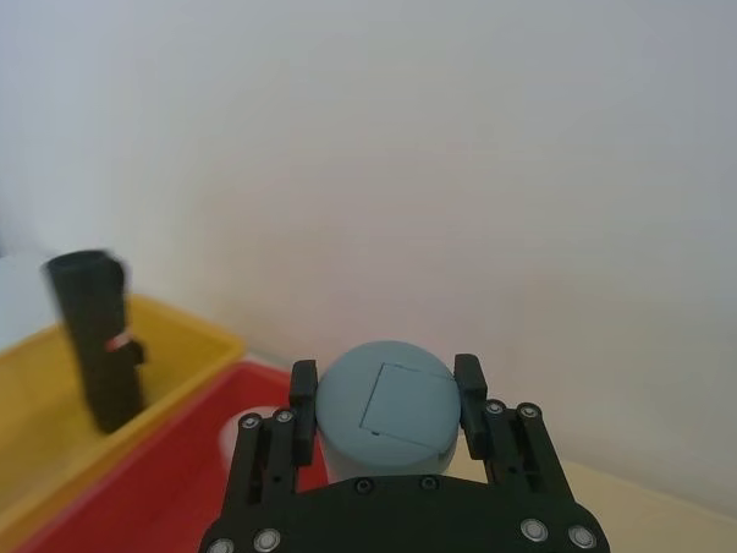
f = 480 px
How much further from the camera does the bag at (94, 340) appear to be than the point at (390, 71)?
2.1 inches
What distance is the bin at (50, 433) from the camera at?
16.6 inches
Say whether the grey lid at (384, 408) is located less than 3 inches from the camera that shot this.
no
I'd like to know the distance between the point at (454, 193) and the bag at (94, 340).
11.9 inches
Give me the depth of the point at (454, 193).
13.4 inches
